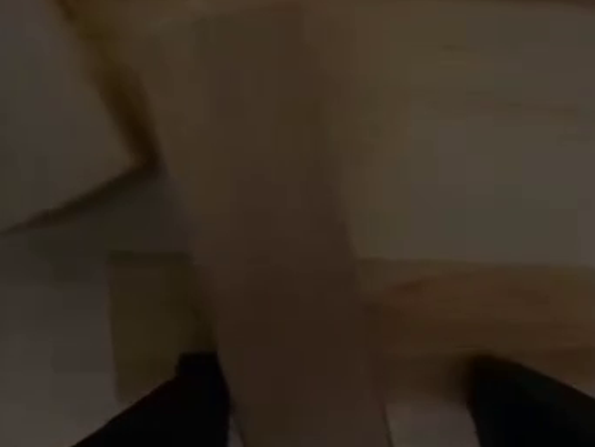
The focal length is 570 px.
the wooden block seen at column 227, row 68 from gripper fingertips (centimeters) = 6.1
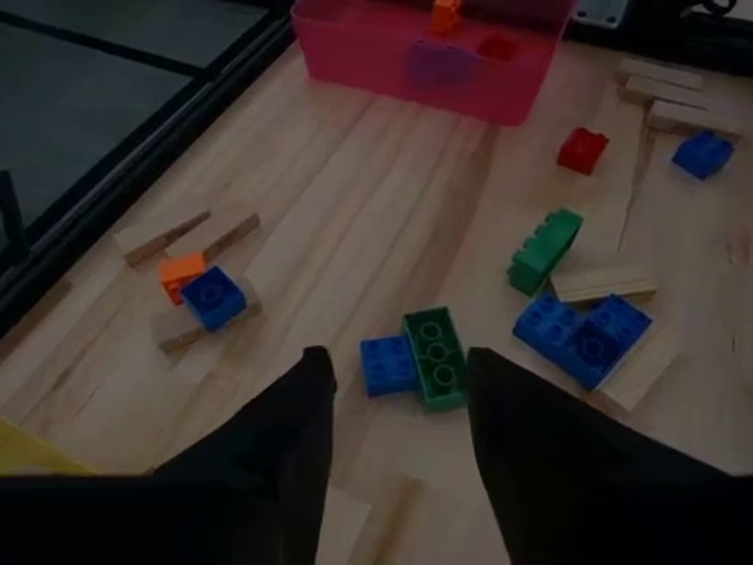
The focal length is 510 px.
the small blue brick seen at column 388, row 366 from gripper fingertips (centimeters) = 21.8
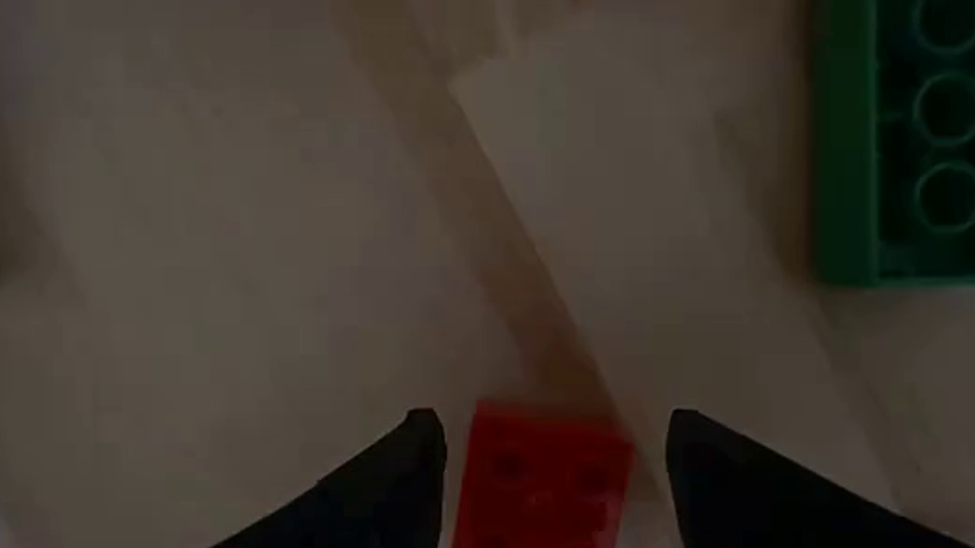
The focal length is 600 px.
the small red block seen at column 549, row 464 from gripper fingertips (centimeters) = 0.8
